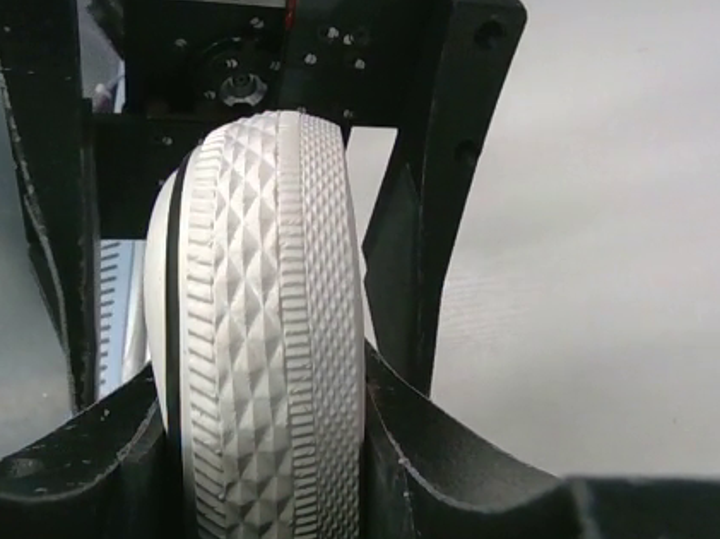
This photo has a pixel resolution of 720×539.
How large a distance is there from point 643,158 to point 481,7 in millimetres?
312

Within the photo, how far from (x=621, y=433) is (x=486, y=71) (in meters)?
0.251

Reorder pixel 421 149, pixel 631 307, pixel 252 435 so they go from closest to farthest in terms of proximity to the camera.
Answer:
pixel 252 435
pixel 421 149
pixel 631 307

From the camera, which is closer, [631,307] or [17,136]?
[17,136]

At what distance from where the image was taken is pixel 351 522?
9.1 cm

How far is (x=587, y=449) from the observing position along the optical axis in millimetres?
369

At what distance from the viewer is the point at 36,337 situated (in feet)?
1.642

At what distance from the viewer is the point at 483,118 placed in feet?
0.631

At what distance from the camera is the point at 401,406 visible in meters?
0.100

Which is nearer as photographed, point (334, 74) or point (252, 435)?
point (252, 435)

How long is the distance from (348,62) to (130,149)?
70 millimetres

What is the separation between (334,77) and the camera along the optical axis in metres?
0.193

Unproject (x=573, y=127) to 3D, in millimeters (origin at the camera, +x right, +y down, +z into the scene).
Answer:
(146, -98, 475)

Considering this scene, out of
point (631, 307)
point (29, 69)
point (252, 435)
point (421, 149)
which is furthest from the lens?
point (631, 307)

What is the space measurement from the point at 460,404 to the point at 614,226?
0.147 m

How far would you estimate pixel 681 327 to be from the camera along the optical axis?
389 mm

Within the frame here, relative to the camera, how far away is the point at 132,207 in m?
0.210

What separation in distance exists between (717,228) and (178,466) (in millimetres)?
406

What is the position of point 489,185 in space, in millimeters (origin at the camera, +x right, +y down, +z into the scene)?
(87, -57, 468)

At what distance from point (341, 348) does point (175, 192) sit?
3.5cm

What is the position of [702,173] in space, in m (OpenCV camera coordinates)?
(0.209, -0.059, 0.434)

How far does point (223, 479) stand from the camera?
0.086m

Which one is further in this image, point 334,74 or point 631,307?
point 631,307
